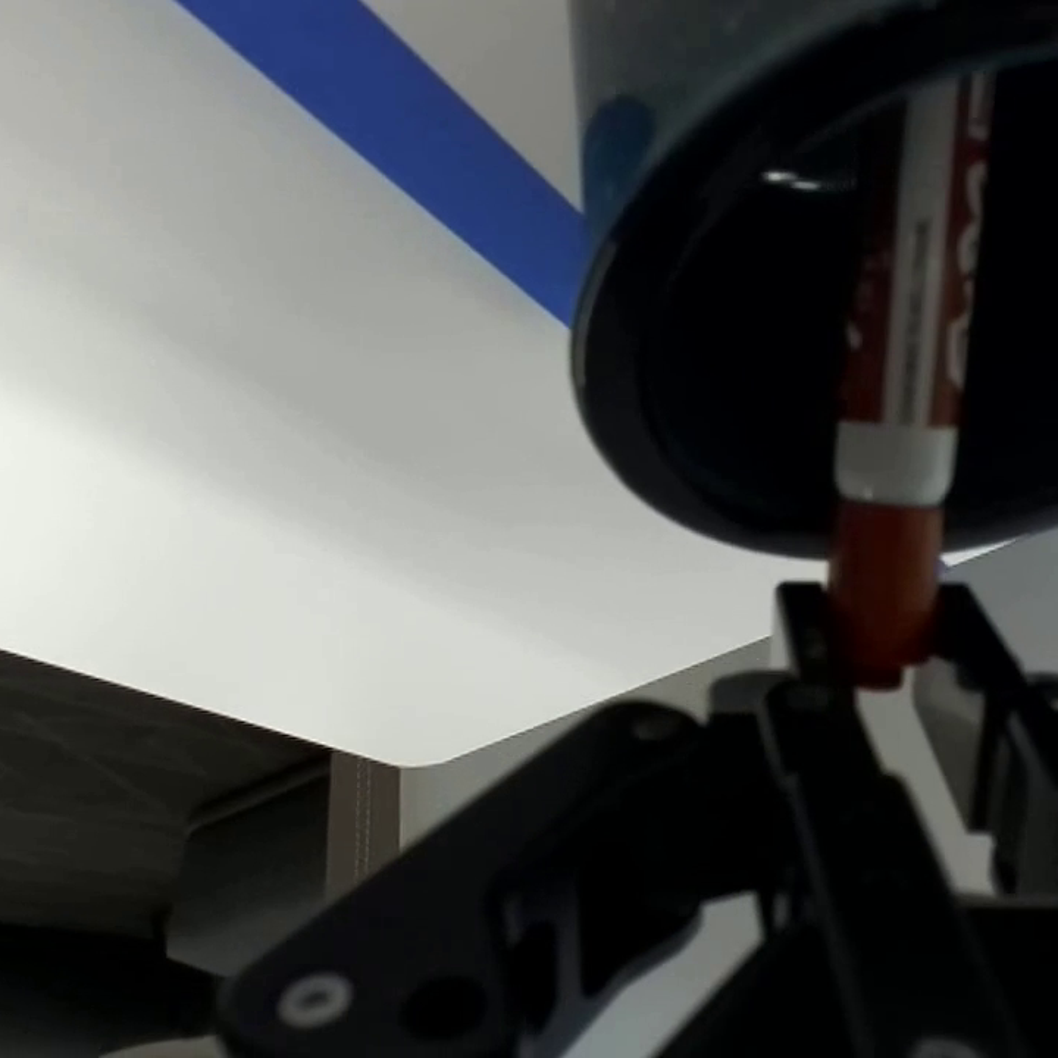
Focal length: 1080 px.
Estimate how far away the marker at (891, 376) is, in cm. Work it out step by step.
Physical size ≈ 1.7 cm
Endpoints: (844, 371), (965, 384)
Size in the image = √((965 − 844)² + (384 − 371)²) = 122 px
Distance from the camera = focal length × physical size / size in the image = 1080 × 1.7 / 122 = 15.0 cm
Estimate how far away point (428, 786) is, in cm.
164.9
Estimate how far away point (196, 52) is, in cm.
18.3
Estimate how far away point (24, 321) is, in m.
0.229
